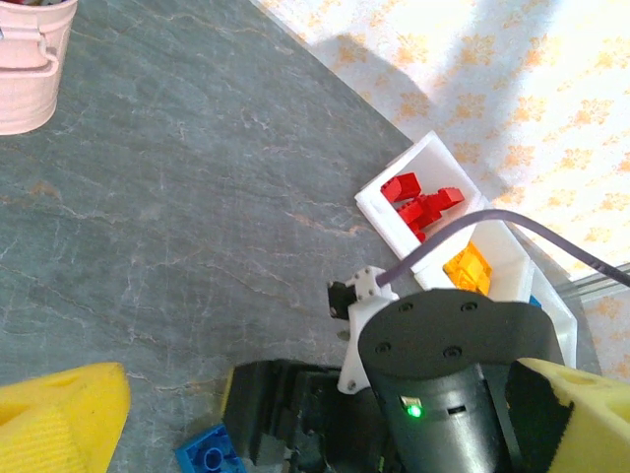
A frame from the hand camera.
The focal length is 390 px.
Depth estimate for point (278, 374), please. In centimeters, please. Close to 23.5 centimetres.
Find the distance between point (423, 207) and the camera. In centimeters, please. 53.2 centimetres, roughly.
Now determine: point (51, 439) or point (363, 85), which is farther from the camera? The more distant is point (363, 85).
